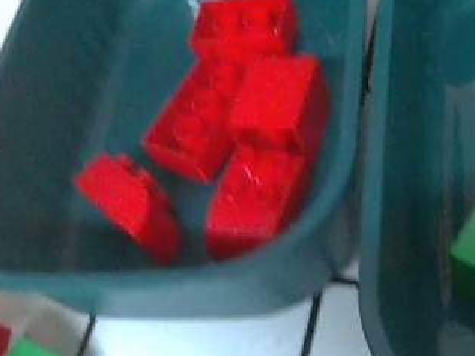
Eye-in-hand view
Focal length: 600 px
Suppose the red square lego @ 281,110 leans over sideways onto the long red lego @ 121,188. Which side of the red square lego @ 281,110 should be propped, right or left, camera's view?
left
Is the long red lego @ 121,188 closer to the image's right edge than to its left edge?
no
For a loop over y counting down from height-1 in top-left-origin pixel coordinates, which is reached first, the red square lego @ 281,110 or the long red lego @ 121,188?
the long red lego
